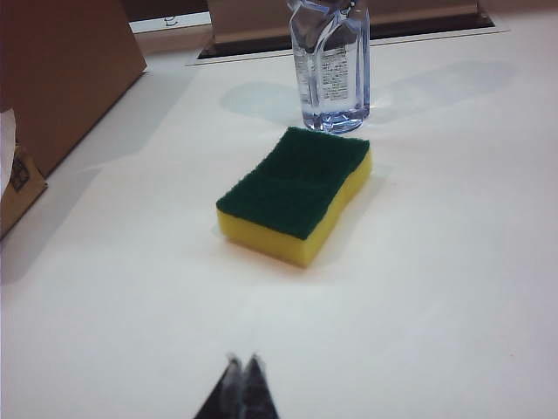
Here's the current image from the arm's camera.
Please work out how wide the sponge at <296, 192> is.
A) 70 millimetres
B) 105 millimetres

A)

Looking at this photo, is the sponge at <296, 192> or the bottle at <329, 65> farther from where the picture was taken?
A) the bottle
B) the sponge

A)

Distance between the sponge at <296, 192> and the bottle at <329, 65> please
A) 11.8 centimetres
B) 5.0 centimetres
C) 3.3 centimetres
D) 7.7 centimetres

A)

